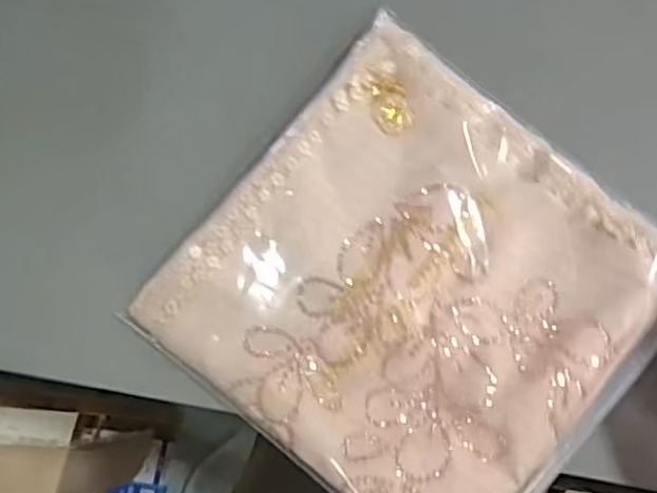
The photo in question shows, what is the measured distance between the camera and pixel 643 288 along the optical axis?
308mm

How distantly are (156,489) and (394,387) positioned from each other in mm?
768

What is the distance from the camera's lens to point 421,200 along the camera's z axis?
1.101 ft

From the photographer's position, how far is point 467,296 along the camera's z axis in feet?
1.076

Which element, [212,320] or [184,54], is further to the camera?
[184,54]

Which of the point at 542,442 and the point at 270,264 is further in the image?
the point at 270,264

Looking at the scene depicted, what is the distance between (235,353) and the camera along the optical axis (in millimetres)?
332

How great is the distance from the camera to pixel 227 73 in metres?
0.452

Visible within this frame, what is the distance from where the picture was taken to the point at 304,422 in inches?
12.62

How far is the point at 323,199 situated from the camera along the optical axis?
34.4 cm

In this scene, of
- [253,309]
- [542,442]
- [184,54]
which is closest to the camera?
[542,442]

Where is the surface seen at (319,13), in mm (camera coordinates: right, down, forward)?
(-4, -138, 449)

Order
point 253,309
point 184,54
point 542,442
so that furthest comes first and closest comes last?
point 184,54 → point 253,309 → point 542,442

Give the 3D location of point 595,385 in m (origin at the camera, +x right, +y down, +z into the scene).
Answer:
(0.118, 0.061, 0.303)

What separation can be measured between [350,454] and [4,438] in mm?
538

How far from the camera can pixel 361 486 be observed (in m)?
0.310

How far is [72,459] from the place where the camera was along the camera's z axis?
0.728 m

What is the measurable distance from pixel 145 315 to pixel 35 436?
1.497 feet

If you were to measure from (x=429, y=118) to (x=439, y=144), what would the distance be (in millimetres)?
13

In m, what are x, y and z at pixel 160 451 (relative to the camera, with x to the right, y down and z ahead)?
(-0.225, 0.279, 0.995)

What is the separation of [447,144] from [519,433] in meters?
0.137

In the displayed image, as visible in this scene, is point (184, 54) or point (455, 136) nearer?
point (455, 136)

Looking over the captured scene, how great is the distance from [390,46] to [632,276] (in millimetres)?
158
